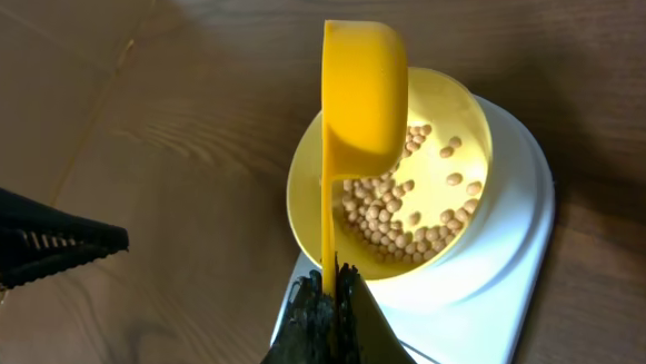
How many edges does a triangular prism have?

A triangular prism has nine edges.

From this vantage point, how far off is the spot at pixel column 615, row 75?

213 mm

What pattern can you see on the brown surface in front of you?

Wood grain

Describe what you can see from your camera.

A yellow scoop is held over a yellow bowl of small round tan pieces, which rests on a white base on a brown surface.

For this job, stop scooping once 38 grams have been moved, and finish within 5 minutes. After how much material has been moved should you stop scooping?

38 grams

